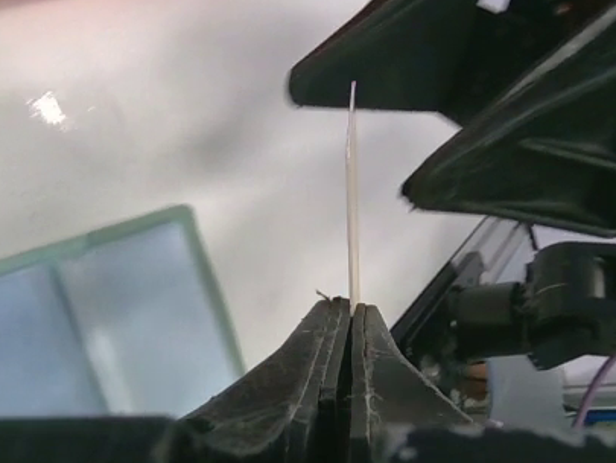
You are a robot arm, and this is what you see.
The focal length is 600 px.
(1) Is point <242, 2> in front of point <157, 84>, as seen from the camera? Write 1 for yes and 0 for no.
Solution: 0
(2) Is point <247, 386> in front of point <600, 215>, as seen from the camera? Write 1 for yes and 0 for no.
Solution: 1
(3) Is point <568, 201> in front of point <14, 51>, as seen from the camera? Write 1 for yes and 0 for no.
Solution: 1
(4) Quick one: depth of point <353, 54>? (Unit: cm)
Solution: 21.8cm
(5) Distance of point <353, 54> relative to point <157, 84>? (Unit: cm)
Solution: 11.8cm
